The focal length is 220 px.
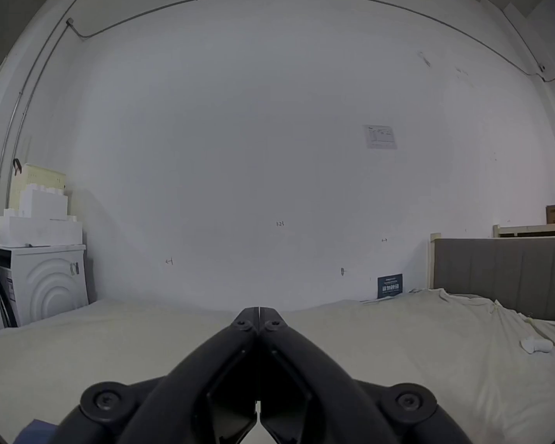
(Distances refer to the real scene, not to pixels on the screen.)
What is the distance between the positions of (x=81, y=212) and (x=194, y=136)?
1.001 metres

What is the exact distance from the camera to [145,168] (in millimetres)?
1178

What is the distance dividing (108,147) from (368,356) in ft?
6.047

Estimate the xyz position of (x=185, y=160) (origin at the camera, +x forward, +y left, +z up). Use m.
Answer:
(1.189, 0.538, 0.364)

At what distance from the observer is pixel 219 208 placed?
1180 millimetres

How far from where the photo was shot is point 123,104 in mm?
1198

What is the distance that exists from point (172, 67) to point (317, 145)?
3.963 ft

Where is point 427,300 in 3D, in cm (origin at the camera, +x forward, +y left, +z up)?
(91.7, -76.8, -40.2)

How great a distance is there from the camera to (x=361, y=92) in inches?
49.12

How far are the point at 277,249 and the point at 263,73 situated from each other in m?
1.136

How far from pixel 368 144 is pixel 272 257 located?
34.81 inches

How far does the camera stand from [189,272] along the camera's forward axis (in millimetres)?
1153

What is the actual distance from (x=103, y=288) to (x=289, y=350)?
1.618m

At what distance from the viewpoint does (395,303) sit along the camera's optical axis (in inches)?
38.93

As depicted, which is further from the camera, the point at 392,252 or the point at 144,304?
the point at 392,252

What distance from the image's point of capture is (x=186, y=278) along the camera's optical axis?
45.27 inches

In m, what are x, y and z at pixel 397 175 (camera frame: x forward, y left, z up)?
(1.224, -0.745, 0.276)

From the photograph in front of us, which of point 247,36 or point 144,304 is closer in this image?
point 144,304

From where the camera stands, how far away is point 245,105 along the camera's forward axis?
4.002 feet

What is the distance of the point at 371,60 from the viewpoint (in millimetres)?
1271

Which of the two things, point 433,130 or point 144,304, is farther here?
point 433,130
